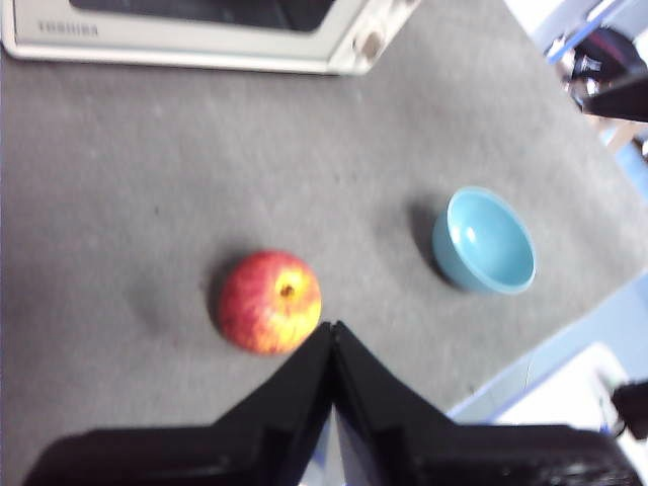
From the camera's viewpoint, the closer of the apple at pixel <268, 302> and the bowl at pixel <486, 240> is the apple.
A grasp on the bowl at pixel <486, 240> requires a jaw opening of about 10.9 centimetres.
